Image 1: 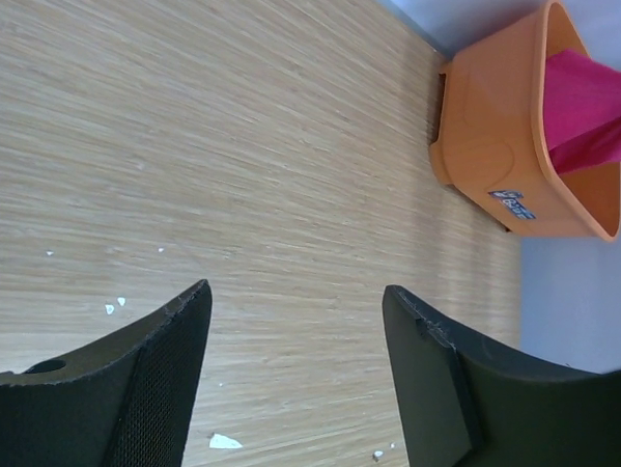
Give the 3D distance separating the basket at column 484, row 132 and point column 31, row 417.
Around 59.1 cm
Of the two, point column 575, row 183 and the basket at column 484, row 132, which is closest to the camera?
The basket at column 484, row 132
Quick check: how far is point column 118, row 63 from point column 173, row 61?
Around 4.9 cm
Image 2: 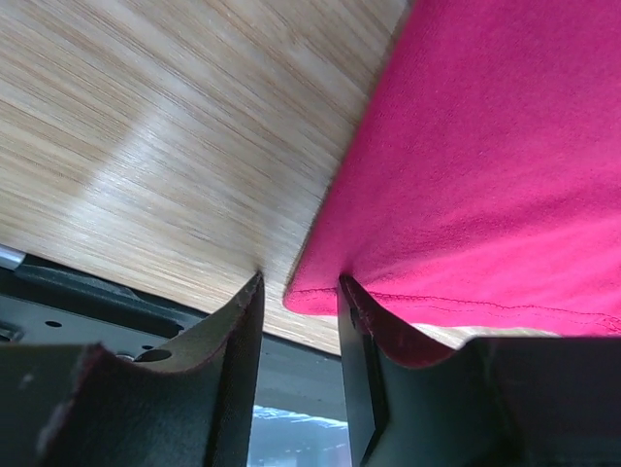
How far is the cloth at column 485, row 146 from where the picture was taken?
Around 9.4 cm
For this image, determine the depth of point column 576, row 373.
Around 3.3 cm
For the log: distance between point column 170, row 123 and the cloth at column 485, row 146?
Around 7.7 cm
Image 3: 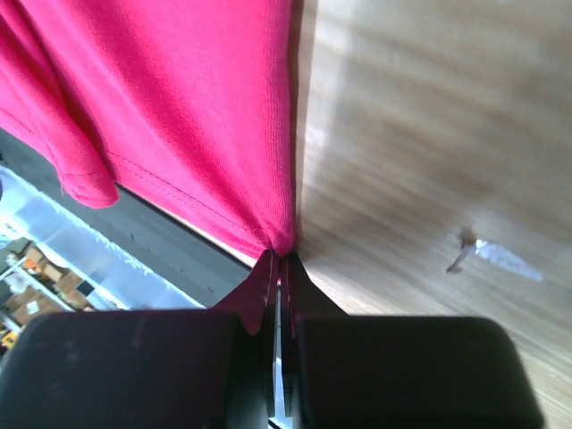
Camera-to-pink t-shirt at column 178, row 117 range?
Around 11.8 cm
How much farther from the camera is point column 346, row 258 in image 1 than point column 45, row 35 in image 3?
36.9 cm
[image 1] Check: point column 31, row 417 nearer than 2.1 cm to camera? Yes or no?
No
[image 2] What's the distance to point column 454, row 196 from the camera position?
Around 10.7 cm
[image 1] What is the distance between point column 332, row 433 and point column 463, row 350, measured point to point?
Around 42.0 cm
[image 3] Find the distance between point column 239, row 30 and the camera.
Around 8.0 cm
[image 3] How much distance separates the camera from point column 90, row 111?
Around 14.5 cm
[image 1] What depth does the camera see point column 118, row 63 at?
Around 33.1 cm
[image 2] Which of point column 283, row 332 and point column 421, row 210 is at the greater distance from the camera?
Point column 283, row 332
